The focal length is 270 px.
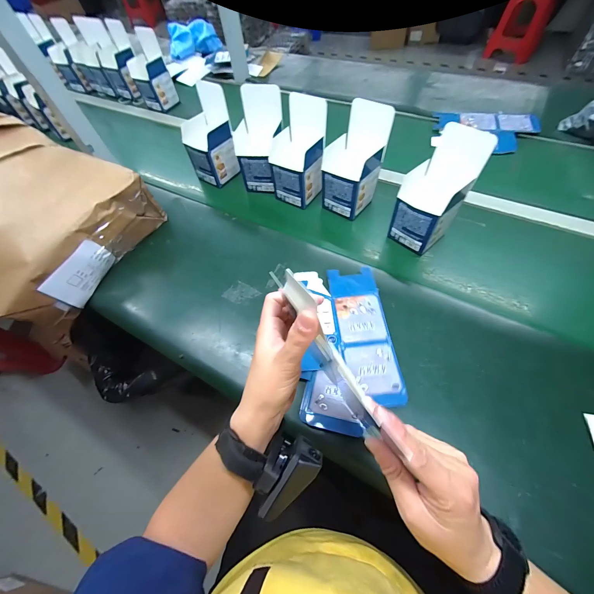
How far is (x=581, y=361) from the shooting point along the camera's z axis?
375 millimetres

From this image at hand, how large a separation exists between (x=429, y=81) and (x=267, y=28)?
71.82 inches

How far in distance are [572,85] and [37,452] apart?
351.7cm

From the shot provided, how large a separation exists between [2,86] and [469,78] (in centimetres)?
131.4

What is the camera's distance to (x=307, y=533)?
38.8 centimetres

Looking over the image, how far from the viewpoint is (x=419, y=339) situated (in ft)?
1.41

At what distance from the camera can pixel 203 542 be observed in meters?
0.26

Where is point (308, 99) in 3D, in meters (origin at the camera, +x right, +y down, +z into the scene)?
(0.020, -0.355, 0.486)

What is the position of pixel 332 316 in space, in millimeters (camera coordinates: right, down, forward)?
(60, 33, 449)

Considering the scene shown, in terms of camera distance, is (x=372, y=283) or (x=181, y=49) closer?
(x=372, y=283)

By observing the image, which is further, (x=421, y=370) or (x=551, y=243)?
(x=551, y=243)

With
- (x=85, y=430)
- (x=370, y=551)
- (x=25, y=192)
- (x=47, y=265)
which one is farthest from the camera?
(x=85, y=430)

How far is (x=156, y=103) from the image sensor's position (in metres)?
0.83

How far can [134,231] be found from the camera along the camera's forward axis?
546mm

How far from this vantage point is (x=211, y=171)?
61.7 centimetres

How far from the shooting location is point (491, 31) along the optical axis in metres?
1.89

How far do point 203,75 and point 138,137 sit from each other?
0.39m

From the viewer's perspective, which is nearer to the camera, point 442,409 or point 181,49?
point 442,409

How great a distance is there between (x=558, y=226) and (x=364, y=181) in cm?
38.2

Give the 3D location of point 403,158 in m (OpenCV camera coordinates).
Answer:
(0.257, -0.334, 0.653)

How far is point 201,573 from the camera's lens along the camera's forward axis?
255 mm

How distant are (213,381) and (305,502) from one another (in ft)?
0.84

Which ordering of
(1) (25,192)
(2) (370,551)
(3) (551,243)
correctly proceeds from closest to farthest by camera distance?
(2) (370,551) → (1) (25,192) → (3) (551,243)
